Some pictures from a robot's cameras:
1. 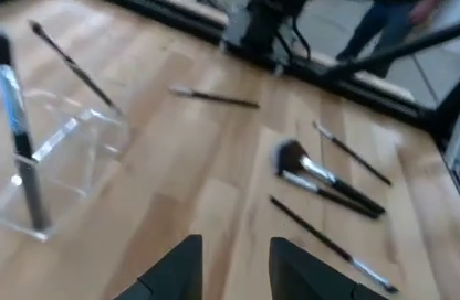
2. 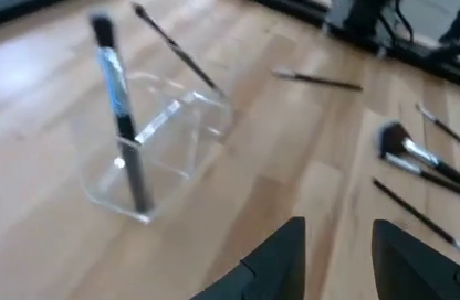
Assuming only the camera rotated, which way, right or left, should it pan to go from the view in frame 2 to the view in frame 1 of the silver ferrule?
Right
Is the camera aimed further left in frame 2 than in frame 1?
Yes
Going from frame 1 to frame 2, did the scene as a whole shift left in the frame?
No
